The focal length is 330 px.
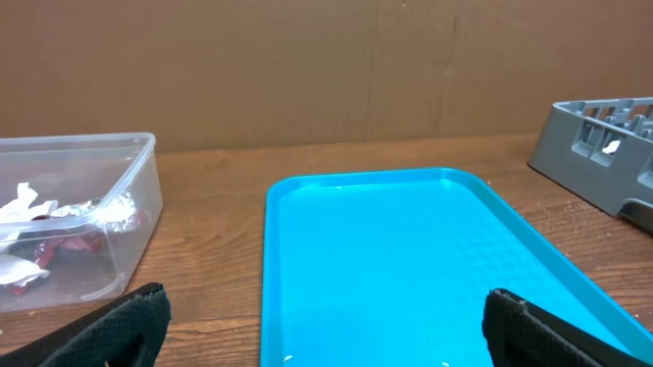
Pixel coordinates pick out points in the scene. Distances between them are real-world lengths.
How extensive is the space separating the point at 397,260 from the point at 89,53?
1.764 ft

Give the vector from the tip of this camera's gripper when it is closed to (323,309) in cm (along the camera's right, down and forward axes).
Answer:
(-0.2, 7.8, 20.1)

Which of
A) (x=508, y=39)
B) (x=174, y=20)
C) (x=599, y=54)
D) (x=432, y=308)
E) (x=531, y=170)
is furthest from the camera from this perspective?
(x=599, y=54)

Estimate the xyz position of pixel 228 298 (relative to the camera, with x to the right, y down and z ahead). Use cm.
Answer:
(-9.3, 10.6, 30.8)

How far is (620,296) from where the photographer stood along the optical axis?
316 millimetres

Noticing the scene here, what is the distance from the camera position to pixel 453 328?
0.279 m

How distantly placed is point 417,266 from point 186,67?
0.459m

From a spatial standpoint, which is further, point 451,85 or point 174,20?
point 451,85

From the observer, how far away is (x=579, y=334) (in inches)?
2.61

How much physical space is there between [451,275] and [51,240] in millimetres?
353

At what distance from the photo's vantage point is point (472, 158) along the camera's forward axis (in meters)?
0.579

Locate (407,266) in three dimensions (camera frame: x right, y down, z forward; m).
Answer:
(0.083, 0.085, 0.344)

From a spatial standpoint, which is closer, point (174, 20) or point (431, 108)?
point (174, 20)

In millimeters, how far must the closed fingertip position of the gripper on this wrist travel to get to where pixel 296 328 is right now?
204

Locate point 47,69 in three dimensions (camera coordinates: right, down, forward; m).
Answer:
(-0.426, -0.175, 0.499)

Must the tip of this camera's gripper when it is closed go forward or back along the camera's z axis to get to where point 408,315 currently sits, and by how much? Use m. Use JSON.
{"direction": "forward", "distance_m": 0.195}

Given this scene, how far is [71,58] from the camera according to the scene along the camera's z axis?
1.630 ft

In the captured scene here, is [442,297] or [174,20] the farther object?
[174,20]

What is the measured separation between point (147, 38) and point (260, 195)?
30.0 centimetres

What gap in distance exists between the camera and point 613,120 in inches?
21.75

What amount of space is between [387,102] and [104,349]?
59.6cm

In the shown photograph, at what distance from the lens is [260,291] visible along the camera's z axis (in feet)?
1.037

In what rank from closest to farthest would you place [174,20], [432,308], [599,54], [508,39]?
1. [432,308]
2. [174,20]
3. [508,39]
4. [599,54]

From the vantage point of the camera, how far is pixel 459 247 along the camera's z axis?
371 mm

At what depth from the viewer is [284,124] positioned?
602 millimetres

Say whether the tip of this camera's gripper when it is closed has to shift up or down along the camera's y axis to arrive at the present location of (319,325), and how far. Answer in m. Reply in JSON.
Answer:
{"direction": "down", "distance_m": 0.086}

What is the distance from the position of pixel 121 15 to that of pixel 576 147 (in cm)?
68.9
